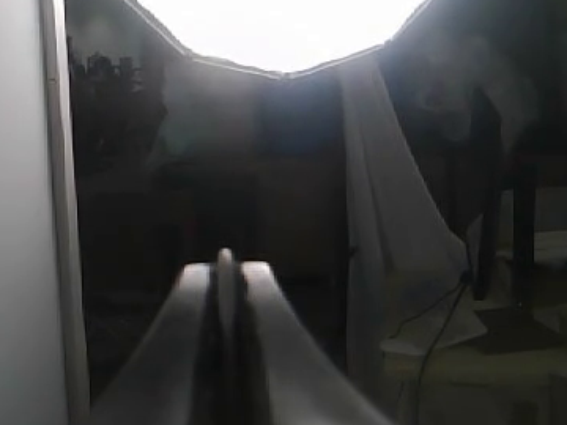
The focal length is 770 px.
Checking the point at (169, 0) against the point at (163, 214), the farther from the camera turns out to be the point at (163, 214).
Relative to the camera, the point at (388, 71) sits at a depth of 2.39 m.
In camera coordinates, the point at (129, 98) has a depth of 3.10 m.
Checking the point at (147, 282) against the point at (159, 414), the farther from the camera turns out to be the point at (147, 282).
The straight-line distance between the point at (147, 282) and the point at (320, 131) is 1.08 m.
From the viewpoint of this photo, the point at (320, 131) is 2.59 m away.
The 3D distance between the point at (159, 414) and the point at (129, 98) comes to 3.12 m.
